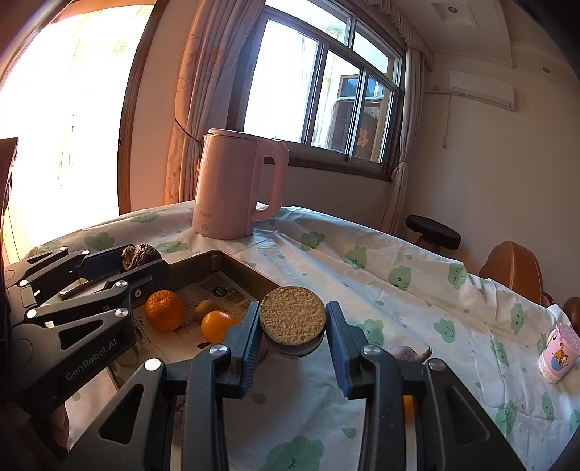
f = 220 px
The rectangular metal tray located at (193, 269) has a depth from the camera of 28 cm.
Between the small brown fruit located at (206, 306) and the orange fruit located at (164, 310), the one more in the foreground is the orange fruit.
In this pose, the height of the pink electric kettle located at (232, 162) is 19 cm.
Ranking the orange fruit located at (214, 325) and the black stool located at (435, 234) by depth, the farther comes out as the black stool.
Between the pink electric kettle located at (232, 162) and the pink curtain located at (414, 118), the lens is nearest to the pink electric kettle.
